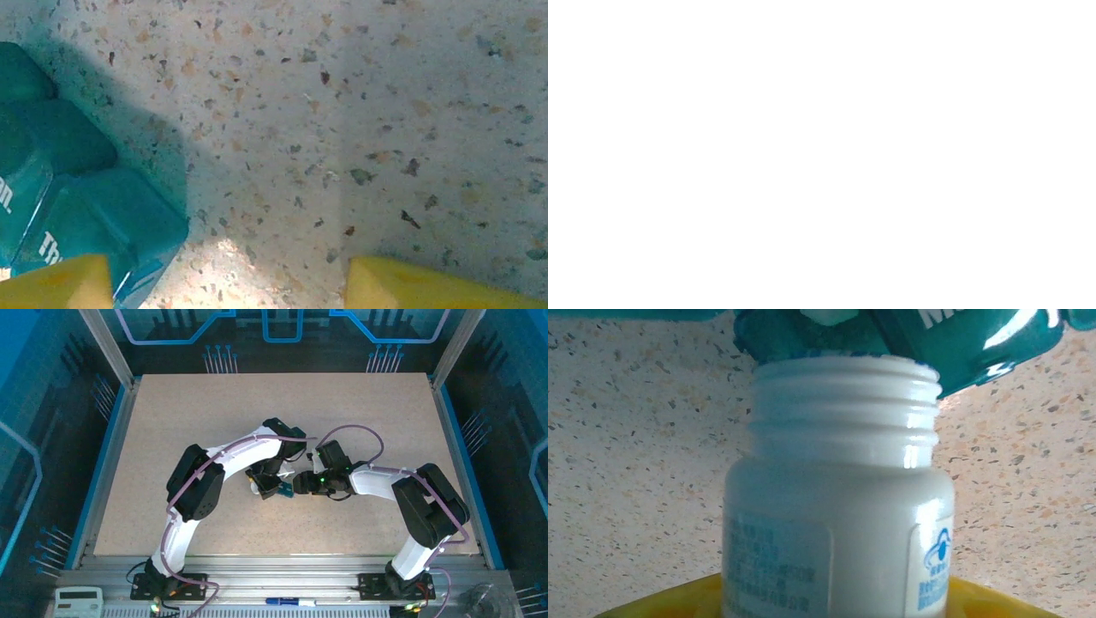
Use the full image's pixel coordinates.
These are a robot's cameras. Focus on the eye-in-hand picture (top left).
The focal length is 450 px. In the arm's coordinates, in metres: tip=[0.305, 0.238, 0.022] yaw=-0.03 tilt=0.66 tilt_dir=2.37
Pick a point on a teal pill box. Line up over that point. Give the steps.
Teal pill box: pixel (72, 208)
Going straight down, the gripper lands at: (257, 257)
Offset right in the image ≈ -0.038 m
Offset up in the image ≈ 0.011 m
Image right, in the arm's axes = (cos(yaw), sin(yaw)) = (cos(-0.03), sin(-0.03)) = (1.000, -0.030)
Image up, in the arm's axes = (-sin(yaw), cos(yaw)) = (0.030, 1.000)
Move = offset right * image right + offset up * image up = -0.038 * (1.000, -0.030) + 0.011 * (0.030, 1.000) = (-0.038, 0.012) m
Target = tip + move = (0.305, 0.238) + (-0.038, 0.012) = (0.267, 0.250) m
Distance to move = sqrt((-0.038)^2 + 0.012^2) = 0.040 m
Lined up before the move (within 0.02 m)? 0.040 >= 0.02, so no
